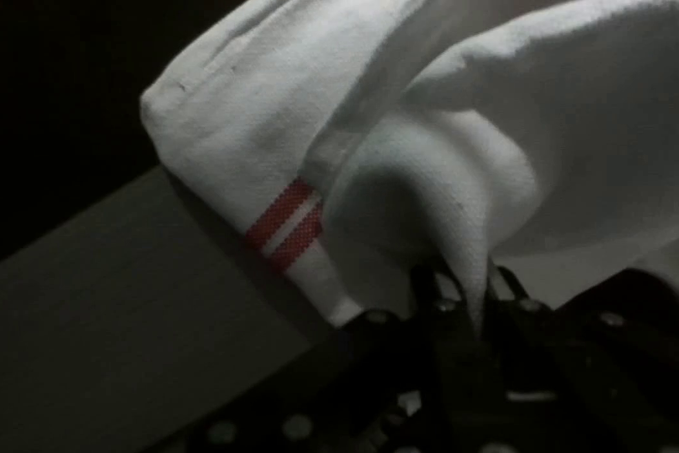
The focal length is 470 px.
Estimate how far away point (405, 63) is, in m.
0.151
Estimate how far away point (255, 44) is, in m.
0.179
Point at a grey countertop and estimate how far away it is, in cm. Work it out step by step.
Location: (117, 337)
Opposite edges: (45, 236), (167, 436)
Size in the image = sqrt((167 - 45)^2 + (436 - 236)^2) = 234 px
Real size ≈ 11.2 cm
Depth = focal length * real size / size in the image = 470 * 11.2 / 234 = 22.5 cm
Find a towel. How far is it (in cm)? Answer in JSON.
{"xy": [253, 123], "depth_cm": 17.8}
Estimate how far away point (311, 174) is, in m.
0.175
